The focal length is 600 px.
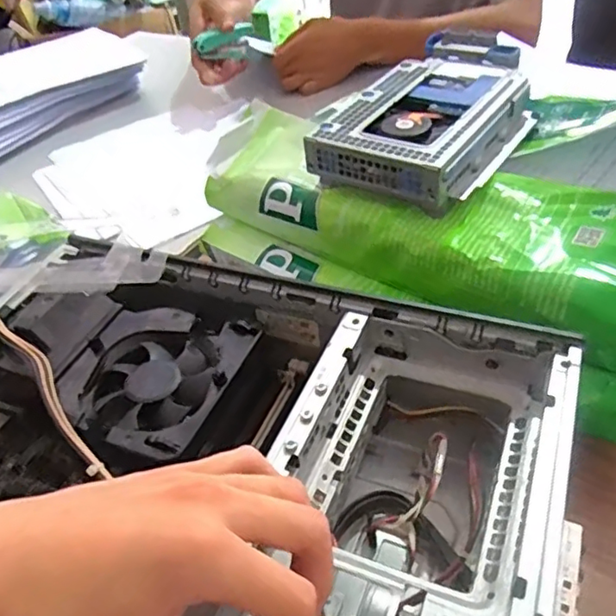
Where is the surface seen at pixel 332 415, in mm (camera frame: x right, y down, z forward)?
(14, 61, 341)

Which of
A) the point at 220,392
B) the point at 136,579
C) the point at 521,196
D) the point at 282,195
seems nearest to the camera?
the point at 136,579

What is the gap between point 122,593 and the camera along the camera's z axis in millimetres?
194

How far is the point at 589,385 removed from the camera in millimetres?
369

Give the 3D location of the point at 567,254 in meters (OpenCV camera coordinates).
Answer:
(0.161, -0.033, 0.372)

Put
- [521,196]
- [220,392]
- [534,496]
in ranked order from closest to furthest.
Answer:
1. [534,496]
2. [220,392]
3. [521,196]

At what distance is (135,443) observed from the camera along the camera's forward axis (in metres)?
0.337

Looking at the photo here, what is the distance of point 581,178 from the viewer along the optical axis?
44.6 cm

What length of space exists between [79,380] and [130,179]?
1.682 feet

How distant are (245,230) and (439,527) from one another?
29.1 centimetres

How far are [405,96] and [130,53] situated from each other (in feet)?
2.938

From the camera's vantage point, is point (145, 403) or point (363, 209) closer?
point (145, 403)

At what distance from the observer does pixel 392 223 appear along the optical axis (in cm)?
42.8

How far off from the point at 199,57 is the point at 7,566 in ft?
2.504

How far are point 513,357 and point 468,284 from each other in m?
0.067

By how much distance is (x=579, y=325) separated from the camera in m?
0.353

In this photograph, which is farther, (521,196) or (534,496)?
(521,196)

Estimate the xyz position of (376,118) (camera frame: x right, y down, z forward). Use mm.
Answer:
(53, -147, 466)

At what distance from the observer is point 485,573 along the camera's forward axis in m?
0.279

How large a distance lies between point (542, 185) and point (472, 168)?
0.163ft

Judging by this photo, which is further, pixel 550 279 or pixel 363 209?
pixel 363 209

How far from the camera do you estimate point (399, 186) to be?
0.419m

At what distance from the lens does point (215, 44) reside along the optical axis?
832 millimetres
